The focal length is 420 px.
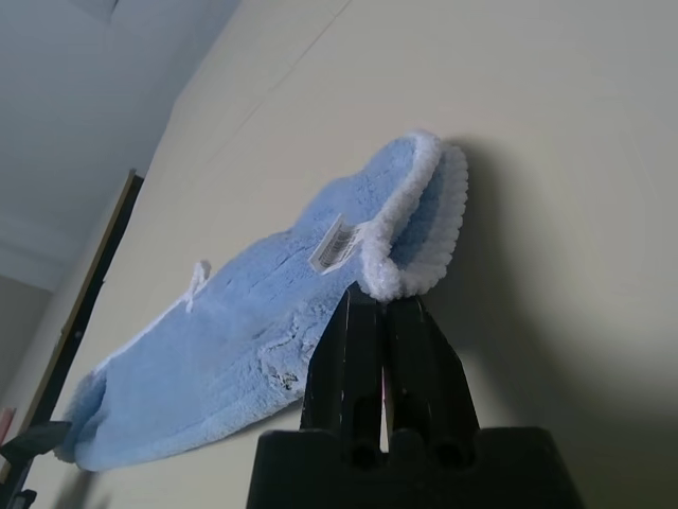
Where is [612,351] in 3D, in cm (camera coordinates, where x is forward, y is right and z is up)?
(10.8, 7.2, -2.5)

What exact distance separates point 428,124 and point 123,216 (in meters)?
1.504

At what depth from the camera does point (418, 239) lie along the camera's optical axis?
5.37 inches

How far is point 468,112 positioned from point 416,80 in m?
0.061

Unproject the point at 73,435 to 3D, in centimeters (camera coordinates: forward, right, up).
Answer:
(38.4, -24.2, -16.6)

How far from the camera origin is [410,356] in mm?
89

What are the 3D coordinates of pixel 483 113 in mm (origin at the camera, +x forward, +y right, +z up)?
(183, 66, 62)

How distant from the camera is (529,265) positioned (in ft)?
0.448

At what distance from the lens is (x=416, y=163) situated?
14.6cm

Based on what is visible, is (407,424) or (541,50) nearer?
(407,424)

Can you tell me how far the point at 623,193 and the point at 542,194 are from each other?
2.5cm

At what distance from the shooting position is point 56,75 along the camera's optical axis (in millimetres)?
1367

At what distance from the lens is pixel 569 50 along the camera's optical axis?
6.25 inches

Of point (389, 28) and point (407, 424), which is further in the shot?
point (389, 28)

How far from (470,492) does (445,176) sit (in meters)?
0.110

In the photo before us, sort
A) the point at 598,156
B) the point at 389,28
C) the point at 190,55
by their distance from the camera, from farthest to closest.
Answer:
the point at 190,55 > the point at 389,28 > the point at 598,156

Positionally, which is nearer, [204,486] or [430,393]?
[430,393]

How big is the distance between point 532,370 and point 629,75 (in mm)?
101

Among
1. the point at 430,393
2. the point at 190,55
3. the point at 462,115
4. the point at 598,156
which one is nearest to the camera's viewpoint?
the point at 430,393

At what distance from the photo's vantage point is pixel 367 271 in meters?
0.119

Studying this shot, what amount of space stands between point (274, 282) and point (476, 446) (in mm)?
145

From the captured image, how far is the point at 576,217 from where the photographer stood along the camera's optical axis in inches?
5.09

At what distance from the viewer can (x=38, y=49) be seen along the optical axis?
4.254ft
